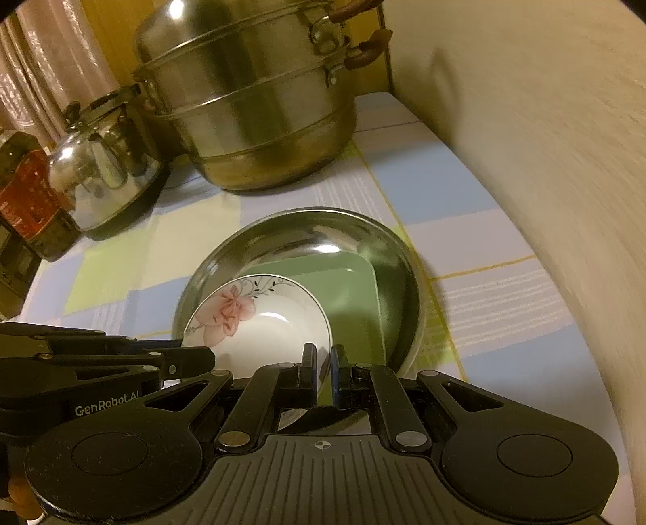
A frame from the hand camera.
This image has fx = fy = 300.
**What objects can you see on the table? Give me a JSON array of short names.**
["stacked steamer pot", "kettle", "bottle", "metal basin", "green plastic item", "floral bowl", "tablecloth"]

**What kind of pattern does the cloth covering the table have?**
Pastel checks and stripes

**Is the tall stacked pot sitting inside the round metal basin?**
No, it's behind the basin.

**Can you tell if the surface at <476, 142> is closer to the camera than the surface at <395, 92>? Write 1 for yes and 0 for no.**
1

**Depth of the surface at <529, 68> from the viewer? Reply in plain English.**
The surface at <529, 68> sits about 16.0 cm away.

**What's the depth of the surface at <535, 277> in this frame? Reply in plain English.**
The depth is 22.6 cm.

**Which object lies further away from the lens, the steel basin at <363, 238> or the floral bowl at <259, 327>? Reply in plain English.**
Looks like the steel basin.

